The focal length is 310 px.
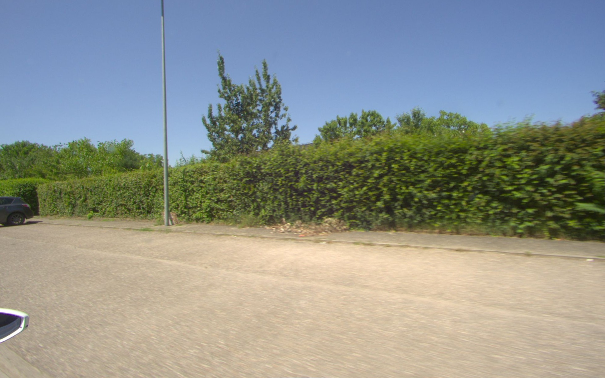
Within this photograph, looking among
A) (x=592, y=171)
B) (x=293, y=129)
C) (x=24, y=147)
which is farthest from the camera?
(x=24, y=147)

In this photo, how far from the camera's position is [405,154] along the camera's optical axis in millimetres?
7903

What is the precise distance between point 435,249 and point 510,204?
2.22 m

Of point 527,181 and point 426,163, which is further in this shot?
point 426,163

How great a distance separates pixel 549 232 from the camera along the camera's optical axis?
6.34 meters

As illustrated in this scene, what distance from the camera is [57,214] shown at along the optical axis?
19109mm

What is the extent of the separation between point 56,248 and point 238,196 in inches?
206

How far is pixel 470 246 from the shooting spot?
6.08 meters

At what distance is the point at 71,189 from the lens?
1766 centimetres

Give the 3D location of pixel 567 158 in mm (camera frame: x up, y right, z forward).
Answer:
(689, 5215, 6085)

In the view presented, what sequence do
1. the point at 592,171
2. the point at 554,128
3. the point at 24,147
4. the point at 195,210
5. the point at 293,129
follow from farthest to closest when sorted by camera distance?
the point at 24,147
the point at 293,129
the point at 195,210
the point at 554,128
the point at 592,171

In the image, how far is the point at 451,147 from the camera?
7336 millimetres

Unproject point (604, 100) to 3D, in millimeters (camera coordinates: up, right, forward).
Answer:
(2208, 7377, 7555)

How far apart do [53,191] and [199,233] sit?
1532cm

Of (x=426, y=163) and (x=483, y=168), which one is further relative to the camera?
(x=426, y=163)

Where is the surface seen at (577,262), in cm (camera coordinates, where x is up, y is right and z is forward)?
(-102, 431, 486)

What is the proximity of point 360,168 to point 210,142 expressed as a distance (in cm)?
726

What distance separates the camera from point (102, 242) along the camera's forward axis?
922 centimetres

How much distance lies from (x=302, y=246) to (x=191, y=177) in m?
6.63

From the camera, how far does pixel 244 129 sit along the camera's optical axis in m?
13.6

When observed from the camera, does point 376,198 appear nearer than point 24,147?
Yes

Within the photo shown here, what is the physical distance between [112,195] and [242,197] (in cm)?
866

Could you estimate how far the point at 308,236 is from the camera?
807 cm
